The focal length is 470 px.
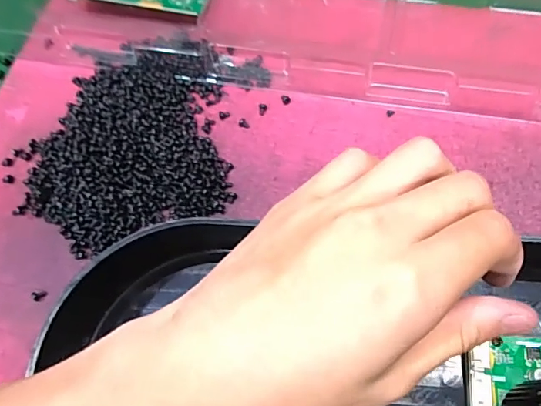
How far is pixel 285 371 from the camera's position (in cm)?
13.9

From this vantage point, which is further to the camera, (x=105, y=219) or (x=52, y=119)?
(x=52, y=119)

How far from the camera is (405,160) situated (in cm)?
16.3

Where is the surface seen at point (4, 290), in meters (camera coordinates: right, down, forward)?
(-0.144, 0.048, 0.268)

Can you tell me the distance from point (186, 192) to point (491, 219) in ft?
0.569

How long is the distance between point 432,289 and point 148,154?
0.204 meters

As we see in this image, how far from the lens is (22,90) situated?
32.5 cm

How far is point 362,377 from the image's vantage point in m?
0.138

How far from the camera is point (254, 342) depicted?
14.4cm

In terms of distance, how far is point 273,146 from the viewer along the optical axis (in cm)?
28.8

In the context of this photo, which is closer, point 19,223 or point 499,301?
point 499,301

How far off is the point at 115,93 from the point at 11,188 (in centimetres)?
8.3

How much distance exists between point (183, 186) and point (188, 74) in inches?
3.18

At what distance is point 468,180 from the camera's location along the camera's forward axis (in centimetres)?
15.9

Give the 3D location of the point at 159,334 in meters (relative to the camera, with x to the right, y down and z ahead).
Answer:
(-0.037, 0.044, 0.159)

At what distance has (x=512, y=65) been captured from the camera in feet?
0.950

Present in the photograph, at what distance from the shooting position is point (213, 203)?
0.898 ft

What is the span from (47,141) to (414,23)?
0.244 metres

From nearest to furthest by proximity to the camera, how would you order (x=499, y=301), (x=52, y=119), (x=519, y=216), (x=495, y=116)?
(x=499, y=301) → (x=519, y=216) → (x=495, y=116) → (x=52, y=119)

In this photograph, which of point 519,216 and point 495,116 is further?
point 495,116

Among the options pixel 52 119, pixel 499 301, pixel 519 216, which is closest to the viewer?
pixel 499 301

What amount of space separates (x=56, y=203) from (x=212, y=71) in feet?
0.406

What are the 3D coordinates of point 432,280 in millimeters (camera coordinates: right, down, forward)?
(48, 23, 132)
